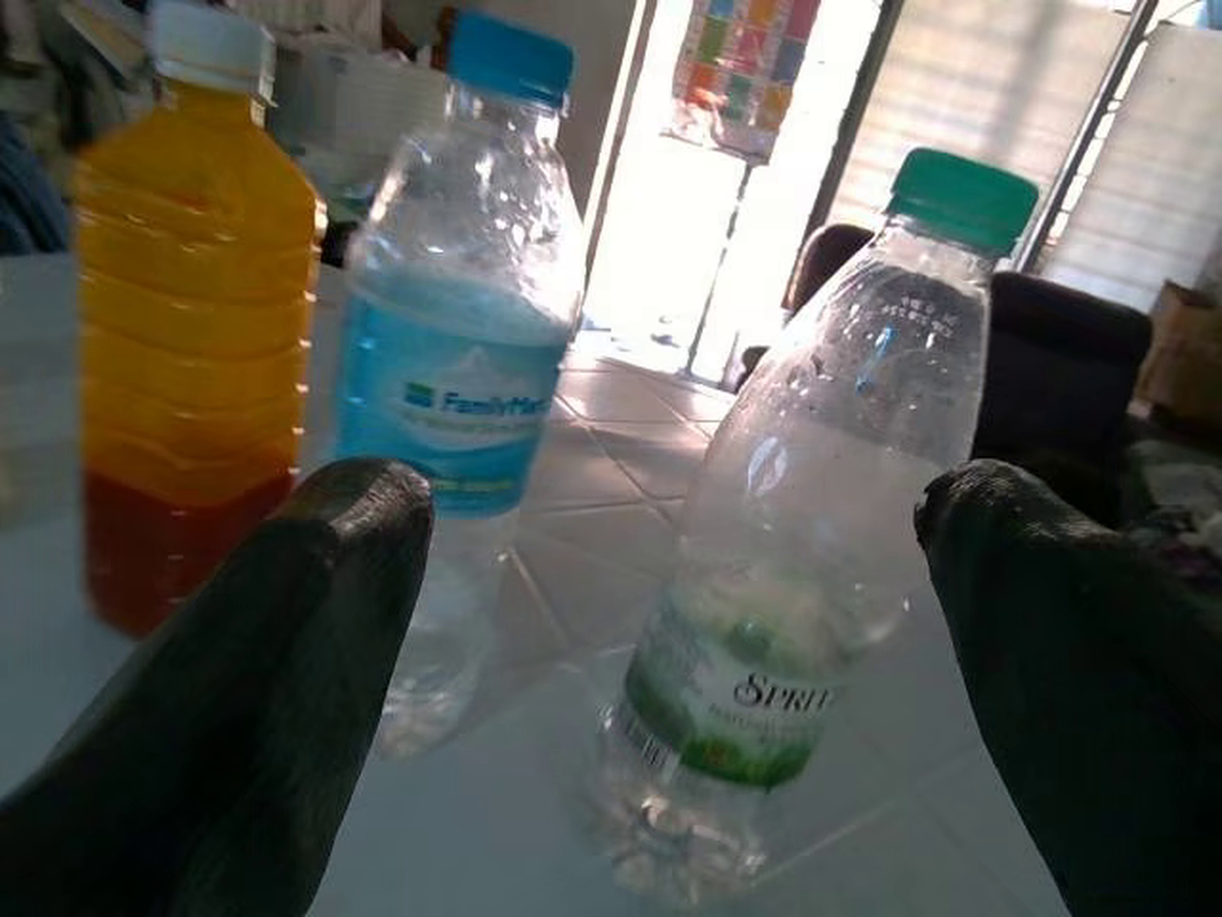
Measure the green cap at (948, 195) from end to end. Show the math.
Actual span ≈ 2.9 cm
Edge pixels: (895, 177), (1027, 223)
Apparent span = √((1027 − 895)² + (223 − 177)²) = 140 px
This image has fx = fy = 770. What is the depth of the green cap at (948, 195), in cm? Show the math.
Depth = focal length × actual span / apparent span = 770 × 2.9 / 140 = 15.9 cm
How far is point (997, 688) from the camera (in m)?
0.081
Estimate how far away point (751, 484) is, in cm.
18.1
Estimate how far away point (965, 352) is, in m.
0.166
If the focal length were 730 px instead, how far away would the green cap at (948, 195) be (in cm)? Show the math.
Depth = focal length × actual span / apparent span = 730 × 2.9 / 140 = 15.1 cm
